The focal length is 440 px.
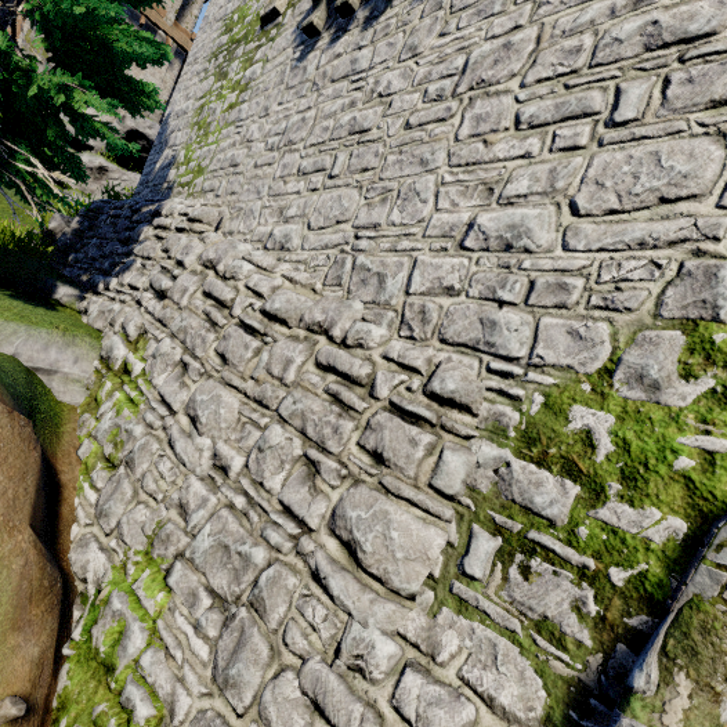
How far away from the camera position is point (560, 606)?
263cm

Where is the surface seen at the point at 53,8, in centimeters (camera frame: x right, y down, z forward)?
(-428, -489, 641)

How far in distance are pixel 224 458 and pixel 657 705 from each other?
398cm

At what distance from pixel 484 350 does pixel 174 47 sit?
95.5ft

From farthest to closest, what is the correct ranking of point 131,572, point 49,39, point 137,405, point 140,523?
1. point 49,39
2. point 137,405
3. point 140,523
4. point 131,572

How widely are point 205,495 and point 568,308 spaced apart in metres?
3.86

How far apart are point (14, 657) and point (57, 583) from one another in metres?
0.67

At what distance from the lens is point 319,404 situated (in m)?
4.24

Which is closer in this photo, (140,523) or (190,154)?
(140,523)

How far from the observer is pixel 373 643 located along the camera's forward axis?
3063 millimetres

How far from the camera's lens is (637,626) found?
2.35m

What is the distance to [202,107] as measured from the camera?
1074cm

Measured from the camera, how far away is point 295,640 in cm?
331

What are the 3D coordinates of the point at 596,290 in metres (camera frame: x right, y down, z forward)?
(1.63, -0.50, 3.07)

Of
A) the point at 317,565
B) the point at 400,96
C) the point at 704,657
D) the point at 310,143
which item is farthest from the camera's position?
the point at 310,143

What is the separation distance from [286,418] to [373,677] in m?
2.31

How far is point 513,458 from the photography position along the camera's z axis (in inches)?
122

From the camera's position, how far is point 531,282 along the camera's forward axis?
344 centimetres

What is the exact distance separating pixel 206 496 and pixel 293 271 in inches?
114

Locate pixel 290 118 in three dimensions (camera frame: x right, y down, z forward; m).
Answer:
(-1.16, -3.92, 7.28)

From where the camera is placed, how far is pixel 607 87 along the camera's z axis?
138 inches

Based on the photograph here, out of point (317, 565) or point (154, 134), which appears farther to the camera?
point (154, 134)

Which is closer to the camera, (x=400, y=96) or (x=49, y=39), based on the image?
(x=400, y=96)
